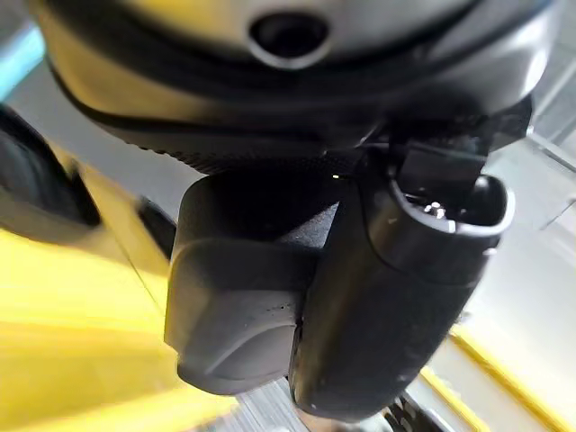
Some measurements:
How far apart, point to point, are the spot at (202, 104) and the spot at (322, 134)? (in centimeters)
2.4 centimeters
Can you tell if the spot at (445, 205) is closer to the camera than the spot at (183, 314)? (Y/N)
Y
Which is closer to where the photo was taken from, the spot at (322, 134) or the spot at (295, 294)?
the spot at (322, 134)
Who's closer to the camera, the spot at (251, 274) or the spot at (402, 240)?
the spot at (402, 240)
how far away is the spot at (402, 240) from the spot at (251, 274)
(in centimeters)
4.8 centimeters
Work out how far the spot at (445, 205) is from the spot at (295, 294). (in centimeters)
5.2 centimeters
